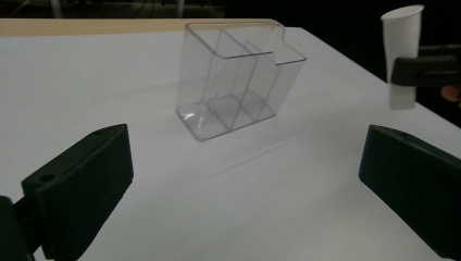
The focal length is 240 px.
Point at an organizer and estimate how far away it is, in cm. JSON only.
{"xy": [243, 65], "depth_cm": 20.4}
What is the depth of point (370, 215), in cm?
24.2
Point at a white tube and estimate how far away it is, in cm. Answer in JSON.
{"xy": [400, 20], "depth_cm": 18.5}
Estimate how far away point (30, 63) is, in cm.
27.3
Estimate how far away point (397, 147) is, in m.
0.079
